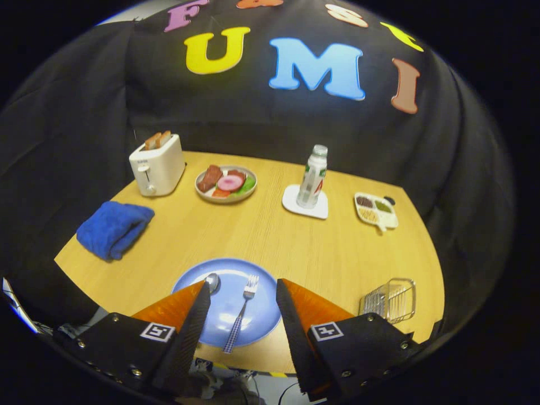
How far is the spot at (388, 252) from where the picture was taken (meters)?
0.419 meters from the camera.
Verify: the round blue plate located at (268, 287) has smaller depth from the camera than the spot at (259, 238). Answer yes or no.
Yes.
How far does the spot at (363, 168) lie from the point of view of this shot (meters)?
I'd say 0.719 meters.
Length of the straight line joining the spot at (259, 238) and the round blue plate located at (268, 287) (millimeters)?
approx 146 millimeters
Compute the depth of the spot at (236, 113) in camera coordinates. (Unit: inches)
The spot at (236, 113) sits about 25.8 inches away.
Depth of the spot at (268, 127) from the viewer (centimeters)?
I'd say 67.9 centimeters.
